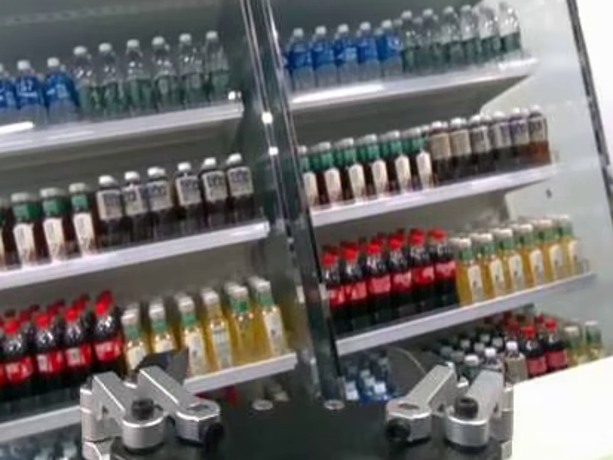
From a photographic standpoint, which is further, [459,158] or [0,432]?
[459,158]

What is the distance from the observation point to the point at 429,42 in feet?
5.116

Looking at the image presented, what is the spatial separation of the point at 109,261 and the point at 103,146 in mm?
369

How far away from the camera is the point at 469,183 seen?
1499 mm

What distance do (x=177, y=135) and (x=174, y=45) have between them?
11.36 inches

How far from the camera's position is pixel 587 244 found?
5.262 feet

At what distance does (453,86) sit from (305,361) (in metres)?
0.976

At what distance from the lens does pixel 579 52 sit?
152.5 cm

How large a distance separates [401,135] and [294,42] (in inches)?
16.70

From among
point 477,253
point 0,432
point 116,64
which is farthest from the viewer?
point 477,253

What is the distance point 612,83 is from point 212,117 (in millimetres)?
2063

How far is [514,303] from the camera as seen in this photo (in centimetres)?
148.8

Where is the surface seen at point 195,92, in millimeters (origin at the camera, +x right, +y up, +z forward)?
(-322, 394, 1390)

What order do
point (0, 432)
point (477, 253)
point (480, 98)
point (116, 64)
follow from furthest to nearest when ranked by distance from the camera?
point (480, 98) > point (477, 253) > point (116, 64) > point (0, 432)

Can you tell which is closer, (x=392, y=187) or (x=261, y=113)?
(x=261, y=113)

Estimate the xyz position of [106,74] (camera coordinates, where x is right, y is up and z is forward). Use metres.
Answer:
(-0.577, 0.446, 1.362)

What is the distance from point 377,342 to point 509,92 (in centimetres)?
102.3

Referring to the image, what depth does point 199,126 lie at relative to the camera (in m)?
1.373

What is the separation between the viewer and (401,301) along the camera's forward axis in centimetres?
143.2

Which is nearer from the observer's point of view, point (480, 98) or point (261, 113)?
point (261, 113)

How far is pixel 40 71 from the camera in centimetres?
138.4

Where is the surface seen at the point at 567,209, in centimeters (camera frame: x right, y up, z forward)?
(82.9, 6.3, 164.6)

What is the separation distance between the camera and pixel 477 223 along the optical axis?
1888 millimetres
